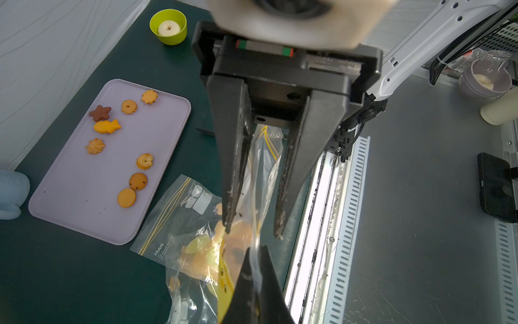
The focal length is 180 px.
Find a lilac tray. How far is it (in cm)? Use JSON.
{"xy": [74, 197], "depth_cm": 44.0}
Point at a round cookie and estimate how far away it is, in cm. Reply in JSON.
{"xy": [126, 197], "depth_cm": 44.1}
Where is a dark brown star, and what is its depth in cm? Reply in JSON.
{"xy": [99, 114], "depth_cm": 49.5}
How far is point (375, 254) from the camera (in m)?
0.425
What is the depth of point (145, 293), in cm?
38.6
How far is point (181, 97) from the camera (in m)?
0.529
